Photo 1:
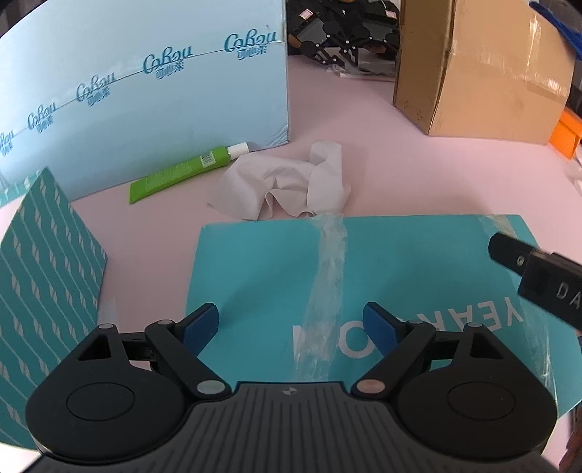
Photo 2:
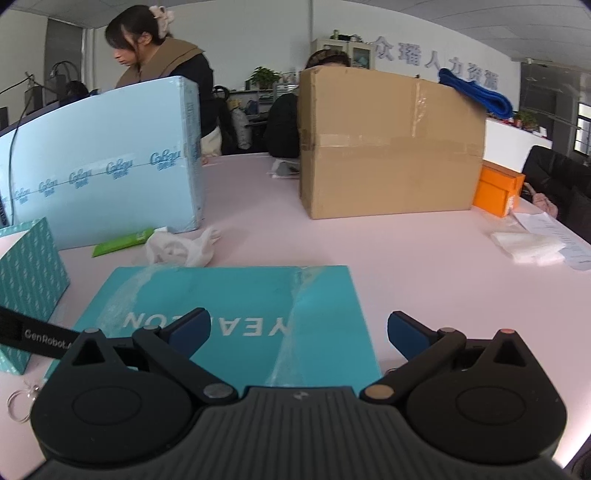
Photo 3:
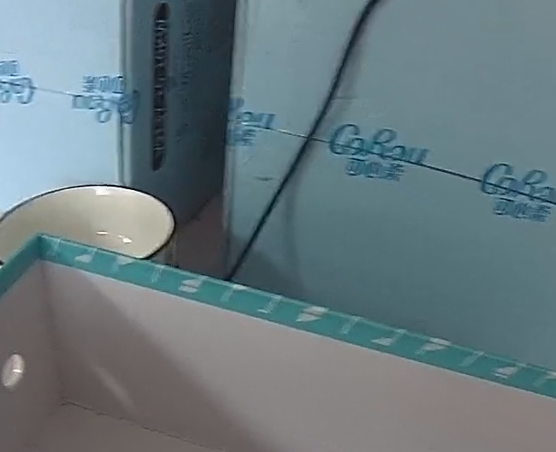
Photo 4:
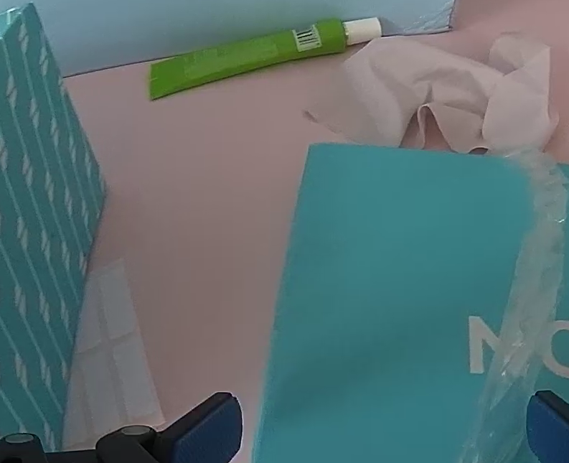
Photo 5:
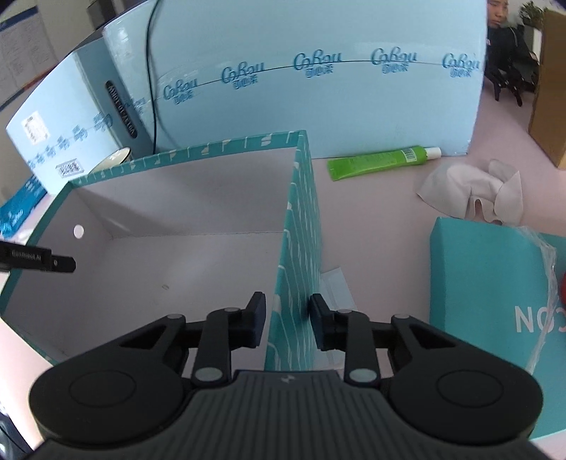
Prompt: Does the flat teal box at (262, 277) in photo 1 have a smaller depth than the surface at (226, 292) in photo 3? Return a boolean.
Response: true

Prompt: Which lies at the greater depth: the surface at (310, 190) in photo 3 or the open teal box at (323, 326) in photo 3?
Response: the surface at (310, 190) in photo 3

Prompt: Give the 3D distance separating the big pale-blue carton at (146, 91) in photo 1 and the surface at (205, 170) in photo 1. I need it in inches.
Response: 4.6 inches

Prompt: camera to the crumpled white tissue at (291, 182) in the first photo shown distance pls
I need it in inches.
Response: 10.2 inches

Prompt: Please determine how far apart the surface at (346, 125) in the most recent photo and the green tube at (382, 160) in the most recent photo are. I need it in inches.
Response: 2.5 inches

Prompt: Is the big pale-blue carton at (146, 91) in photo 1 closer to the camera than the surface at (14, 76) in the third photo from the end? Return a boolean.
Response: true

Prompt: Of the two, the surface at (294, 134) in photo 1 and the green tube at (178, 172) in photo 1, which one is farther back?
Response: the surface at (294, 134) in photo 1

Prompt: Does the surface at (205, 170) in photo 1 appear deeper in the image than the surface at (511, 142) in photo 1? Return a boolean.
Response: false

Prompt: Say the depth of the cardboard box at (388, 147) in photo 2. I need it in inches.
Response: 17.9 inches

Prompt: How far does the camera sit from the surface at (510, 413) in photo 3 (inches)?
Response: 10.1 inches

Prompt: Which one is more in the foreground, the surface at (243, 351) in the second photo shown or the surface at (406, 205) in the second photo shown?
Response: the surface at (243, 351) in the second photo shown

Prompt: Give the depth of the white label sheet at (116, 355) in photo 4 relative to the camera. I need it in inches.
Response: 8.7 inches

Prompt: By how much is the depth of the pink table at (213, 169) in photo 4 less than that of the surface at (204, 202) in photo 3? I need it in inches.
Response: 9.6 inches

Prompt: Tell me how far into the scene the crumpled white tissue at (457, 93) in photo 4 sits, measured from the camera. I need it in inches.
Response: 11.1 inches

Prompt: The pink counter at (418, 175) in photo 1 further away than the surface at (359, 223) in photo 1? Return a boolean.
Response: true

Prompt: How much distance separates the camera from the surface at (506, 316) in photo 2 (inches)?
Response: 10.7 inches

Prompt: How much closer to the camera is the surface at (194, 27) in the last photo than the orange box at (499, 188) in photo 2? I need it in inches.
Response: 12.6 inches

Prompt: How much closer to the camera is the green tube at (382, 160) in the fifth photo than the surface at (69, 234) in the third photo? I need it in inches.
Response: 3.6 inches

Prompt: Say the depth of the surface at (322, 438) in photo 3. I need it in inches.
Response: 11.8 inches

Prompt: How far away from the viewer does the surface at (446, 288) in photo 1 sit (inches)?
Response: 6.4 inches

